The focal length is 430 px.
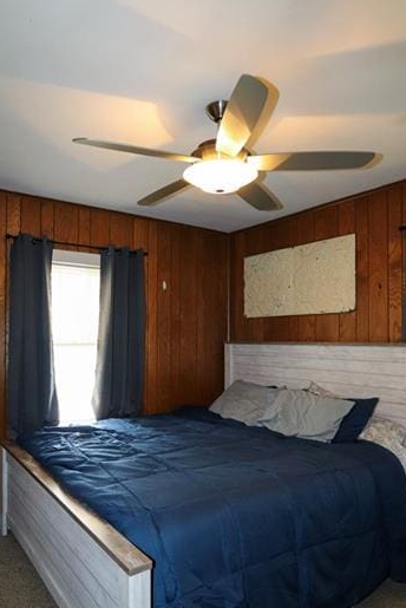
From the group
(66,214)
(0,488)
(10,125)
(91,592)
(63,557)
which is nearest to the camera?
(91,592)

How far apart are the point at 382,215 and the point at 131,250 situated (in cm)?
204

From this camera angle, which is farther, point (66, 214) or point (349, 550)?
point (66, 214)

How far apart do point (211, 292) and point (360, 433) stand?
2.15 metres

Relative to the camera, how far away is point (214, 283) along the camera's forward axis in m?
4.47

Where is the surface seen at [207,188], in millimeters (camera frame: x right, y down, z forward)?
(15, -525, 2010)

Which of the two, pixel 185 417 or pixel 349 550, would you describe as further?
pixel 185 417

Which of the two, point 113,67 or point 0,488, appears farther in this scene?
point 0,488

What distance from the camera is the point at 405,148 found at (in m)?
2.64

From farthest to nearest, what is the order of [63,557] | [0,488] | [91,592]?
[0,488]
[63,557]
[91,592]

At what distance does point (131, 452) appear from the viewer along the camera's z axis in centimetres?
244

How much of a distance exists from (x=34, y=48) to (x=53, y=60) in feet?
0.28

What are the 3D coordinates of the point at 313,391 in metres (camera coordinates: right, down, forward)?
(0.85, 0.69, 3.31)

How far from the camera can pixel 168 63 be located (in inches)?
69.7

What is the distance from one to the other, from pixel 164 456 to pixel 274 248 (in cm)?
242

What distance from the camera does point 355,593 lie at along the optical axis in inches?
80.2

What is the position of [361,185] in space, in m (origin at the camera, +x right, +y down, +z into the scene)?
(1.16, -0.86, 3.27)

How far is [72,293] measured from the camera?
355 cm

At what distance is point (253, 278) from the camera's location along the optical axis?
430cm

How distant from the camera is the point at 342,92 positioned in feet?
6.65

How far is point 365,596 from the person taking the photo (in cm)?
209

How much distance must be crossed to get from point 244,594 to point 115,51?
7.14 ft

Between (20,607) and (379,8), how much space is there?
3.04m
